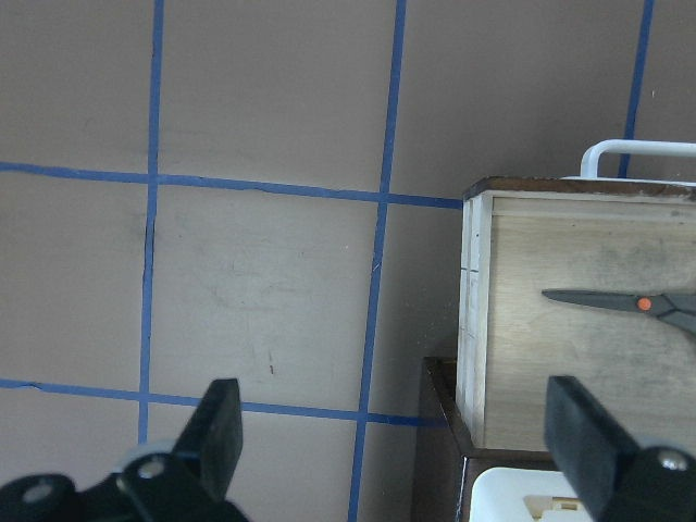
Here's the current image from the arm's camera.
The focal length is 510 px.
Q1. The scissors sits on which side of the fingers, left or right?
A1. The answer is right.

Q2. Along the approach vector, what's the offset from the TCP to the scissors? Round it.
A2. Still 0.25 m.

